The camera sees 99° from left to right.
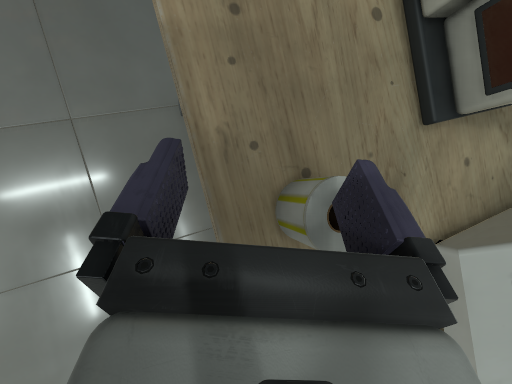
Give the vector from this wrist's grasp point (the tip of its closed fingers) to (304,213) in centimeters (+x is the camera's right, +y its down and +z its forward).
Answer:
(2.8, 2.6, 2.5)

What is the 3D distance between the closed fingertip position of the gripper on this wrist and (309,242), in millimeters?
66

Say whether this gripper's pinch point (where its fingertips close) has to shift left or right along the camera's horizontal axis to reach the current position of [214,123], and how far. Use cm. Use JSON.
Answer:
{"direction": "left", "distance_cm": 4.2}

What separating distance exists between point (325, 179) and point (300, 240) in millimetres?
54

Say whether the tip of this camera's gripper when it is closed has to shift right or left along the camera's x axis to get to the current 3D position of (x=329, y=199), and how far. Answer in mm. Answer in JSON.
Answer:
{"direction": "right", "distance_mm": 48}

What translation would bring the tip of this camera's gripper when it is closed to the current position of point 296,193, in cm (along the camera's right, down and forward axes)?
(2.6, 1.2, 4.6)

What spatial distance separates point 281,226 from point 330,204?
5.5 cm

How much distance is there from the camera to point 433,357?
5.2cm

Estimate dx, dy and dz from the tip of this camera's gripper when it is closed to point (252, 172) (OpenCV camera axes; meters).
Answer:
(-0.009, -0.007, 0.067)

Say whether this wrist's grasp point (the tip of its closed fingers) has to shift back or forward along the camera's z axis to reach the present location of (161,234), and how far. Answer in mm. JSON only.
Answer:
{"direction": "back", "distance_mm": 34}

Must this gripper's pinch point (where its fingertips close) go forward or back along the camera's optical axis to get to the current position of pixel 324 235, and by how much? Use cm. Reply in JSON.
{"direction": "forward", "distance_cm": 2.9}

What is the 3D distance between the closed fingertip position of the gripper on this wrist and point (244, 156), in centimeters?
7.0

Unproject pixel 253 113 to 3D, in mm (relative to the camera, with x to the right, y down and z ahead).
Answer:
(-2, -71, 197)

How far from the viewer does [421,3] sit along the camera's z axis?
0.757 feet

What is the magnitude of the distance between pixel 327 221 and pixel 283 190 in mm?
56

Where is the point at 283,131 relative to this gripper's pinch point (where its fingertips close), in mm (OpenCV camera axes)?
(20, -47, 76)

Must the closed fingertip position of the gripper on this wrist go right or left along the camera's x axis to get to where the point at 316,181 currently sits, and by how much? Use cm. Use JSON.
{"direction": "right", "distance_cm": 4.0}

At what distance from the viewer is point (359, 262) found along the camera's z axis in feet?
0.22

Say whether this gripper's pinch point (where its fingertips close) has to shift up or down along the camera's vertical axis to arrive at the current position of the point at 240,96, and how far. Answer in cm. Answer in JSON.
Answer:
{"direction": "up", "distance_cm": 7.4}

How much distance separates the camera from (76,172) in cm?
90.1
